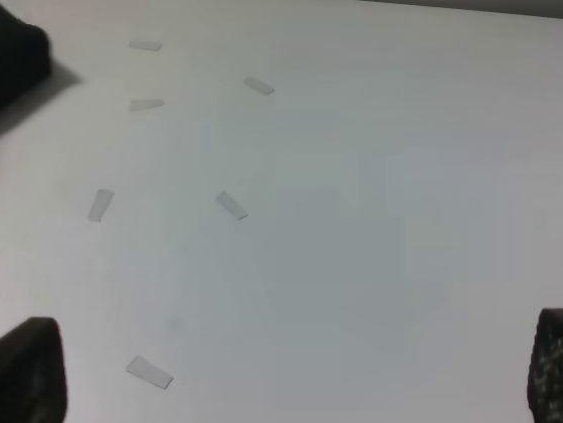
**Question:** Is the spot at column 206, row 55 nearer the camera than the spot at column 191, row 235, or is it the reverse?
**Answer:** spot at column 191, row 235

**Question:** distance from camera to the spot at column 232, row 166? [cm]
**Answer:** 51.2

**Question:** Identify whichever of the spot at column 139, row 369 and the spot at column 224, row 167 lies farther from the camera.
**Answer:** spot at column 224, row 167

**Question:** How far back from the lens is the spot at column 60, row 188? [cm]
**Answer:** 49.5

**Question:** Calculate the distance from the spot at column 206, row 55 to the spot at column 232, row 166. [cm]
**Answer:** 15.4

